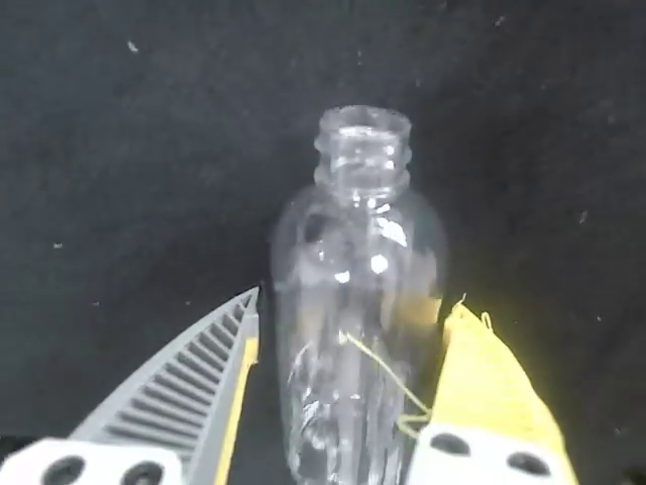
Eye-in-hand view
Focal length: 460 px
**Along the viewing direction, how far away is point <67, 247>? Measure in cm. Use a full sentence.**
The estimated depth of point <67, 247> from the camera is 12.5 centimeters.

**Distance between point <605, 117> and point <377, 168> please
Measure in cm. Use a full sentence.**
The segment joining point <605, 117> and point <377, 168> has a length of 5.8 centimeters.

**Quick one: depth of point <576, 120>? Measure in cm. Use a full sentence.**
Looking through the camera, point <576, 120> is about 11.1 centimeters away.

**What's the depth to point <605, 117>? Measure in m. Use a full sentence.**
The distance from the camera to point <605, 117> is 0.111 meters.

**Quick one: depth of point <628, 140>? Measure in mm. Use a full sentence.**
Point <628, 140> sits 114 millimeters from the camera.

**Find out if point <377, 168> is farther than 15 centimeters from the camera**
nope

